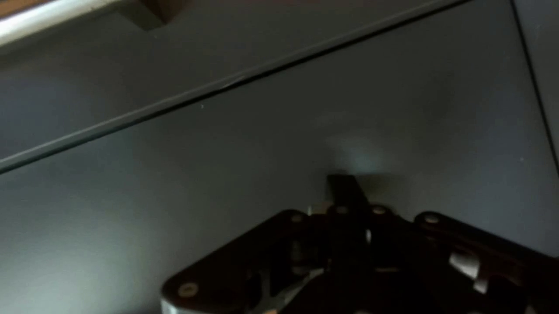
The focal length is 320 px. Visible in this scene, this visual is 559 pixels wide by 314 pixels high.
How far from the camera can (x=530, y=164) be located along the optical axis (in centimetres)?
17.9

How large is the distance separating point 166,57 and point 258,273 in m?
0.13

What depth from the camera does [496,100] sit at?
176mm

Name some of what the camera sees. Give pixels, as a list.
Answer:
- bar handle (56, 17)

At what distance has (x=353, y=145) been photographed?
179 mm

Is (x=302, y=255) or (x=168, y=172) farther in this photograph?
(x=168, y=172)

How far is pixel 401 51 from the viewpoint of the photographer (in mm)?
174

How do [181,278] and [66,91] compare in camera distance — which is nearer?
[181,278]

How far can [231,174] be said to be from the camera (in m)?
0.18

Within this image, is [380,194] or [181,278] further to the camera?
[380,194]

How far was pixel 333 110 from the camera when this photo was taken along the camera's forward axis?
0.18 m

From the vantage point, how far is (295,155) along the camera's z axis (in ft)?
0.59

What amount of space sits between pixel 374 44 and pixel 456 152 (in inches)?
2.97

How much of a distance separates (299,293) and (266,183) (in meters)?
0.10

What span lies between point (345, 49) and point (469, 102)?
74 mm

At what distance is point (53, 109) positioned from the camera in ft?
0.59

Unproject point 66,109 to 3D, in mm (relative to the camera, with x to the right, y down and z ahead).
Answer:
(-119, -27, 178)

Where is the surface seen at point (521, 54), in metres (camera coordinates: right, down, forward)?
(0.130, -0.056, 0.173)
